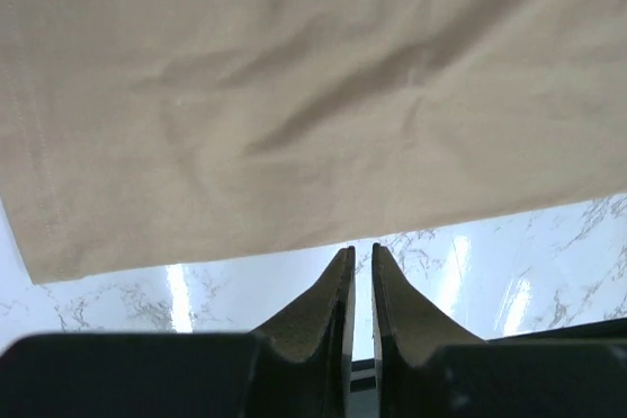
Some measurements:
Estimate the distance from the fingertips to the tan cloth located at (221, 92). [mm] Number only. Answer: 123
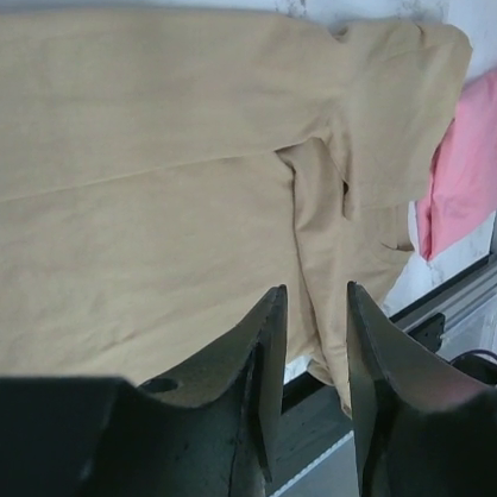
Estimate the distance from the fingertips to the tan cloth located at (120, 207). [mm] Number only. Answer: 221
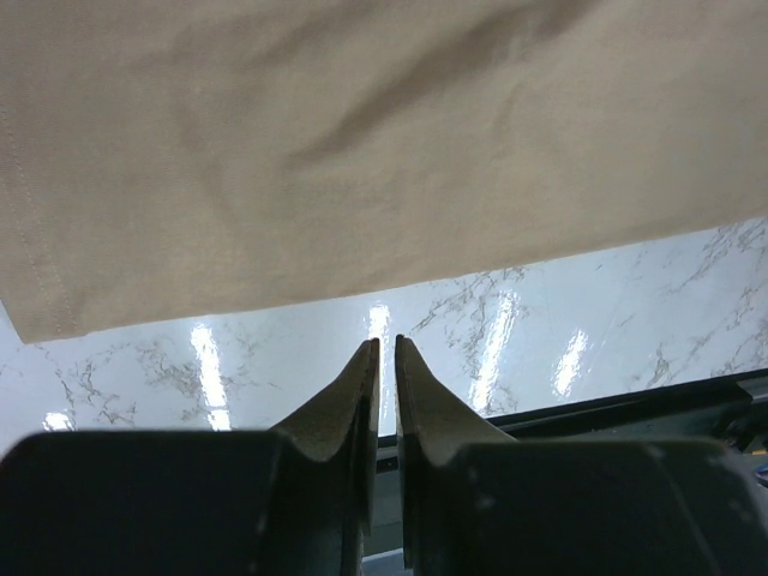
Estimate the distance from the fingertips to the tan cloth located at (209, 155). [mm] Number only. Answer: 104
